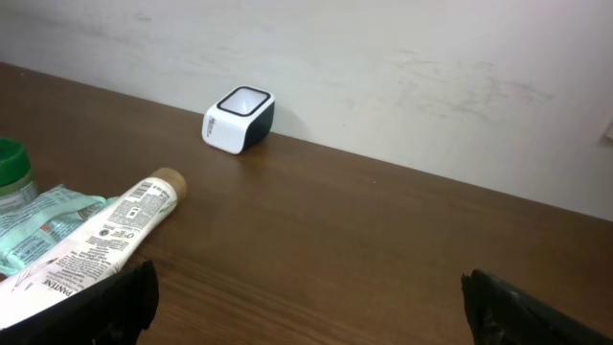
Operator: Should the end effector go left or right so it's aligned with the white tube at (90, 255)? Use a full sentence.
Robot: Relative to the end effector, the white tube at (90, 255) falls on the left.
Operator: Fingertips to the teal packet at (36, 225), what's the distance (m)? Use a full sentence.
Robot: Measured at the fingertips, my distance to the teal packet at (36, 225) is 0.293 metres.
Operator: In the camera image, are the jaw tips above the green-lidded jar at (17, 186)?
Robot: Nope.
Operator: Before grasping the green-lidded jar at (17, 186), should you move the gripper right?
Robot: Nope.
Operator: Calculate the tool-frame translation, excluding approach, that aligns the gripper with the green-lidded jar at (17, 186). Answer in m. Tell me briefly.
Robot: Go 0.261 metres left and 0.057 metres down.
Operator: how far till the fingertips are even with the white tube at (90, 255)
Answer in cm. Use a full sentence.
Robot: The forward distance from the fingertips along the gripper's pointing direction to the white tube at (90, 255) is 13.9 centimetres.
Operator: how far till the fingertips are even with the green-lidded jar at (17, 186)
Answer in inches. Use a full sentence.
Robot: The approach-axis offset between the TCP and the green-lidded jar at (17, 186) is 6.9 inches.
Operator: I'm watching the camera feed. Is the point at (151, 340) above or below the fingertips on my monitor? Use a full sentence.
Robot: In the image, the point at (151, 340) is below the fingertips.
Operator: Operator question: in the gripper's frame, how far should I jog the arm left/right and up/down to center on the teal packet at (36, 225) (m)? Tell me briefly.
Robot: Go 0.235 metres left and 0.084 metres down.
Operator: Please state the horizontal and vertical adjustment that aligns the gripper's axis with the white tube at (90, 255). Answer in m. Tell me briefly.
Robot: It's 0.185 metres left and 0.105 metres down.
